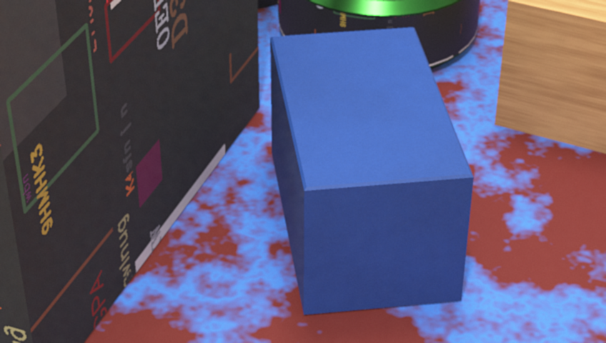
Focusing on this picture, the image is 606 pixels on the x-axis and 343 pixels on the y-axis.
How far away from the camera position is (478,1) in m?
0.543

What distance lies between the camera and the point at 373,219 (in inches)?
15.79

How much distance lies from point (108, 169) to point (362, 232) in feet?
0.261

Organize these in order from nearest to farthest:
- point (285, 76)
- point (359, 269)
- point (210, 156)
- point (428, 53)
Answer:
point (359, 269)
point (285, 76)
point (210, 156)
point (428, 53)

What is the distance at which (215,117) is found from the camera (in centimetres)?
47.3

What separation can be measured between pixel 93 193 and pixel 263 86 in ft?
0.489

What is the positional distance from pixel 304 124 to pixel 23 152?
0.335ft

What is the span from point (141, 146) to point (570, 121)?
16.9cm

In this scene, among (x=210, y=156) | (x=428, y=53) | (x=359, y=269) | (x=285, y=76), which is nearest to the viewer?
(x=359, y=269)

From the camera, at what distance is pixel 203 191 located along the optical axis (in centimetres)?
47.4

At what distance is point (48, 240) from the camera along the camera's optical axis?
14.66 inches

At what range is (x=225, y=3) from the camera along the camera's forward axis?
45.8 cm

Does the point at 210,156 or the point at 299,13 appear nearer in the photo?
the point at 210,156

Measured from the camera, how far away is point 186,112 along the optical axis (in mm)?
447

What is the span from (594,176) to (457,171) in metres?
0.103

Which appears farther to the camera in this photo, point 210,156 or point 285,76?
point 210,156

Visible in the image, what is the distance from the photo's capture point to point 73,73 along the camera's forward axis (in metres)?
0.364

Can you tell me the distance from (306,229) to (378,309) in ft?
0.140

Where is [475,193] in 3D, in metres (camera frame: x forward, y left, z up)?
(0.473, -0.062, -0.008)

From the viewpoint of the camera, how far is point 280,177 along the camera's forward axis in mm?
464

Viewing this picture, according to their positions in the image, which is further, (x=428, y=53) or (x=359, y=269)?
(x=428, y=53)

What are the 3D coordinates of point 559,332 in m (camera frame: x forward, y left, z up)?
(0.416, -0.081, -0.051)

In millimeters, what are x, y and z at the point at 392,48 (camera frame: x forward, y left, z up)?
(455, -31, 43)
